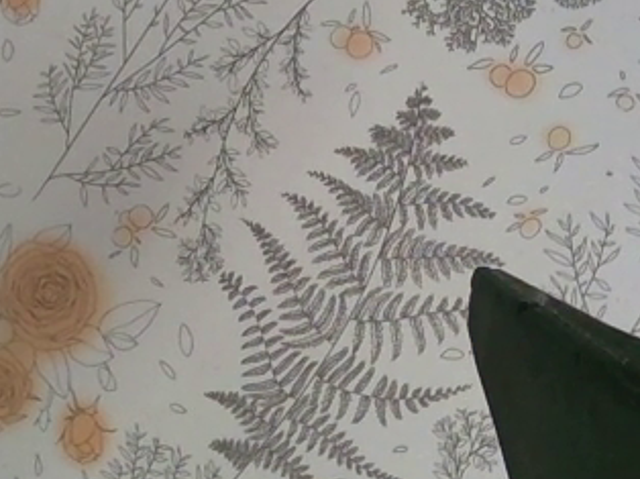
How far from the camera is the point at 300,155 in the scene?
0.992 feet

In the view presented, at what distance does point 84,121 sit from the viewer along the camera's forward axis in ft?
0.988

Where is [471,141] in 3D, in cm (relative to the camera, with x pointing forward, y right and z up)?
(30.2, 5.5, 3.6)

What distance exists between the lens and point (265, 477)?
0.309m

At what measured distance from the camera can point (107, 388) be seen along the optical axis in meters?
0.307

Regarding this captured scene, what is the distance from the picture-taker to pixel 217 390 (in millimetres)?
307

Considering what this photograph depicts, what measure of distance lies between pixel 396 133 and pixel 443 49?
0.035 metres

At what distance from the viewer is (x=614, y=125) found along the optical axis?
302 millimetres

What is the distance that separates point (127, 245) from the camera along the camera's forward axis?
304mm

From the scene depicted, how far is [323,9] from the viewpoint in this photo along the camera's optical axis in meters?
0.299

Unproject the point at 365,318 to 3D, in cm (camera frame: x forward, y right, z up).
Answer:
(30.6, 1.6, -2.9)

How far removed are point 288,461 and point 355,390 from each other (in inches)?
1.47

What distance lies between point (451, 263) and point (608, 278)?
5.6 cm

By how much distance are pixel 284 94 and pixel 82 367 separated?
5.18 inches

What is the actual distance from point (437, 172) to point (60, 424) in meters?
0.175

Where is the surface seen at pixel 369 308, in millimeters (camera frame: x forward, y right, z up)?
(306, 18, -25)

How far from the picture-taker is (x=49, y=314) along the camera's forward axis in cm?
30.5

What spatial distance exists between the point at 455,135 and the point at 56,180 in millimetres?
153
